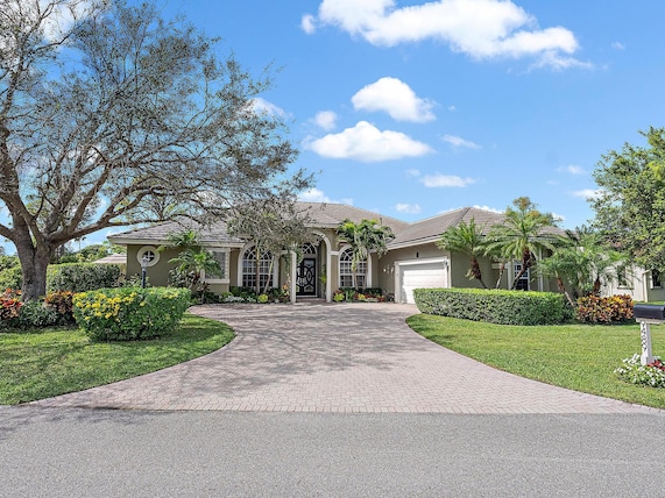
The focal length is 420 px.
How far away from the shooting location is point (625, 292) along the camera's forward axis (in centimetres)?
2537

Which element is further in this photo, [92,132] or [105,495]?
[92,132]

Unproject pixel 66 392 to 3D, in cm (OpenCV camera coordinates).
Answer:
(-373, 202, 582)

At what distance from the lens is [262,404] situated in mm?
5447

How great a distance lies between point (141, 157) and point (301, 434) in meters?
8.78

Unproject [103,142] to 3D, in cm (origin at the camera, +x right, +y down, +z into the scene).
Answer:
(-553, -257, 999)

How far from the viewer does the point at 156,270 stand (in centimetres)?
1889

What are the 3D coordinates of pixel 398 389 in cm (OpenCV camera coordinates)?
(99, 209, 626)

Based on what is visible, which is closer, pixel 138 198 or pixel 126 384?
pixel 126 384

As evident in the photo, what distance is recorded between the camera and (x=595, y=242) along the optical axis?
48.4 ft

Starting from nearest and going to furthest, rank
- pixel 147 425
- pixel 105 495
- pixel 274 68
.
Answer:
pixel 105 495
pixel 147 425
pixel 274 68

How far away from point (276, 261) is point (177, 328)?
34.2ft

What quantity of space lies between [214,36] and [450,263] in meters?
12.3

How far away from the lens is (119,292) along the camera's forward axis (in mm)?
9440

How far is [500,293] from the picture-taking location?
45.0 feet

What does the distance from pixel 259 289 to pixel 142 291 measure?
10.8 m

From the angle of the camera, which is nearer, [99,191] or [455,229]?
[99,191]

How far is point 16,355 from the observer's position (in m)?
7.96

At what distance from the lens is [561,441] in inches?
170

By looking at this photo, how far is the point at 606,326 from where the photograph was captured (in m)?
13.3

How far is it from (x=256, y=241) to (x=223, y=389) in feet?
30.4

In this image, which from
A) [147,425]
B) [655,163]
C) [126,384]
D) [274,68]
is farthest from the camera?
[655,163]

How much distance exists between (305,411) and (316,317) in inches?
378
